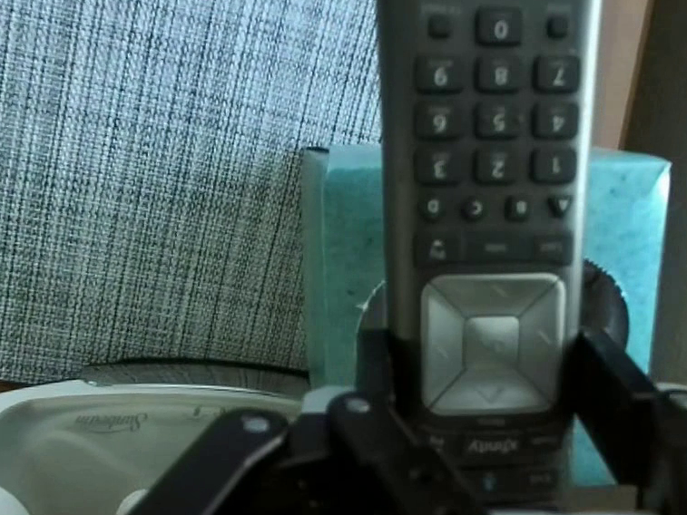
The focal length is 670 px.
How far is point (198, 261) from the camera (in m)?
0.325
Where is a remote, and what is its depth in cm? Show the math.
Location: (490, 17)
Edges: (386, 226), (583, 226)
Apparent span = 583 - 386 = 197 px
Physical span ≈ 4.3 cm
Depth = focal length · physical span / apparent span = 670 · 4.3 / 197 = 14.6 cm
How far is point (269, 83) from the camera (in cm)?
31.0
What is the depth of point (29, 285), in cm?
31.5
